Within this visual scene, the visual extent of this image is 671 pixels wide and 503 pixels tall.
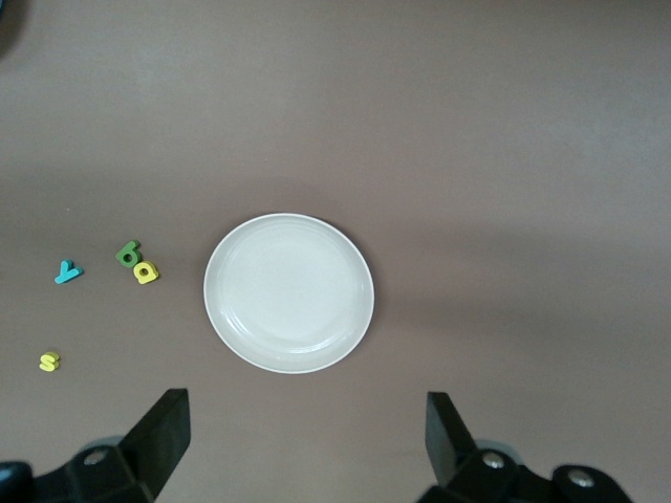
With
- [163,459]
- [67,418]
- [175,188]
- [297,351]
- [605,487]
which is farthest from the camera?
[67,418]

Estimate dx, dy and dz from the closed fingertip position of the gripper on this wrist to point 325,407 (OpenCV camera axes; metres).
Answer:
(-0.006, 0.143, 0.370)

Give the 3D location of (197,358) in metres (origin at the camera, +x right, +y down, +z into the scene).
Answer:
(-0.183, 0.138, 0.528)

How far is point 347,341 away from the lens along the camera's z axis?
49.0 centimetres

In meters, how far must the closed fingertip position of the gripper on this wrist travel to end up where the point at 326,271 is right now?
0.319

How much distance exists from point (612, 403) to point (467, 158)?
1.194 feet

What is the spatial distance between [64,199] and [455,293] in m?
0.481

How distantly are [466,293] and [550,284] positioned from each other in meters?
0.099

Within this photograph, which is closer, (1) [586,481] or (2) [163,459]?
(1) [586,481]

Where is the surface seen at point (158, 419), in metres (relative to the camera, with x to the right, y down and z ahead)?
(-0.055, 0.051, 0.123)

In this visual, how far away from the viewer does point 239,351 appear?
49.8 cm

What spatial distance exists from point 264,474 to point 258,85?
511 mm

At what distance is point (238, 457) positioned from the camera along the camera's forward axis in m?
0.564

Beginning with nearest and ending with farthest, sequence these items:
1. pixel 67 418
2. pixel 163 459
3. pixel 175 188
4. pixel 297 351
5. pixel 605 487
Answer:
pixel 605 487, pixel 163 459, pixel 175 188, pixel 297 351, pixel 67 418

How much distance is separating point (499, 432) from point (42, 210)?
63.9 cm

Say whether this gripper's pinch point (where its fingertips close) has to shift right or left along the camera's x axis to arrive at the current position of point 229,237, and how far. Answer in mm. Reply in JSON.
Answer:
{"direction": "left", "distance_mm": 112}

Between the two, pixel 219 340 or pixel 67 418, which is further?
pixel 67 418

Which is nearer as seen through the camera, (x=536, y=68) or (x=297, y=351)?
(x=536, y=68)

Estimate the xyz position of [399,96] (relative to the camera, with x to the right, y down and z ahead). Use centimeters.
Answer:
(6.6, -16.7, 43.2)

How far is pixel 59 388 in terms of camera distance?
0.553 meters

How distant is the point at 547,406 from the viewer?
1.682 ft

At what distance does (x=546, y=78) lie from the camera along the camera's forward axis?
41.9cm

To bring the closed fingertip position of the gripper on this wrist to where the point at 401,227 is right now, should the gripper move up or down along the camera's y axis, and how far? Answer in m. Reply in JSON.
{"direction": "up", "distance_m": 0.089}

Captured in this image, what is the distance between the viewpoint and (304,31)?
0.421m

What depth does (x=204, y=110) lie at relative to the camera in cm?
44.7

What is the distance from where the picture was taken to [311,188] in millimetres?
462

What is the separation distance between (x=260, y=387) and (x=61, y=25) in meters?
0.476
